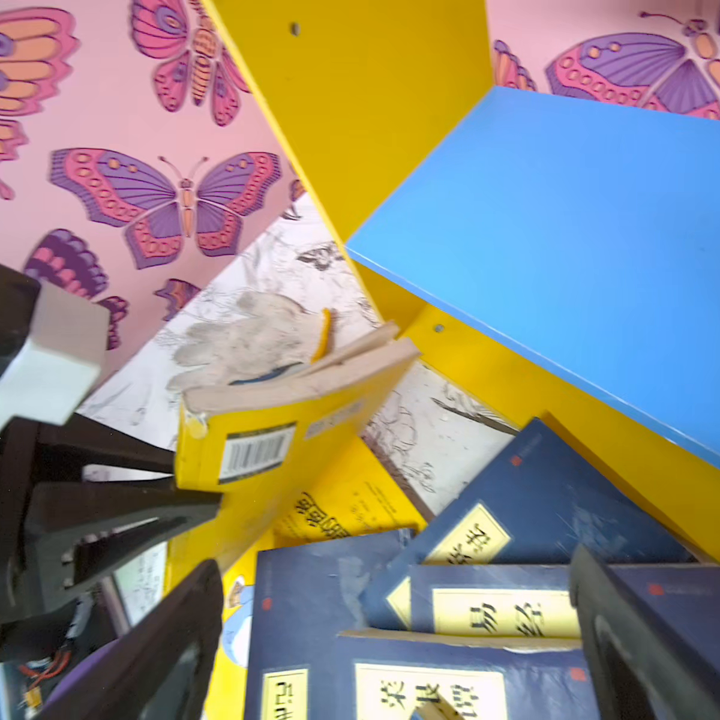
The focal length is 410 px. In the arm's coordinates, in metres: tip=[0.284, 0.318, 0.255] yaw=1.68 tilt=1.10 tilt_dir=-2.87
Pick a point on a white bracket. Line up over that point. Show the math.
White bracket: pixel (51, 370)
Where the gripper would land: (498, 632)
Gap right in the picture ~ -0.097 m
Gap up in the picture ~ 0.050 m
Picture right, in the arm's axes = (cos(yaw), sin(yaw)) = (cos(1.68), sin(1.68)) = (-0.109, 0.994)
Picture up, in the arm's axes = (-sin(yaw), cos(yaw)) = (-0.994, -0.109)
Move = gap right * picture right + gap up * picture up = -0.097 * (-0.109, 0.994) + 0.050 * (-0.994, -0.109) = (-0.039, -0.102) m
Goal = tip + move = (0.284, 0.318) + (-0.039, -0.102) = (0.245, 0.216) m
Length of the move = sqrt((-0.039)**2 + (-0.102)**2) = 0.109 m
Lined up to begin with (within 0.02 m)? 0.109 >= 0.02, so no
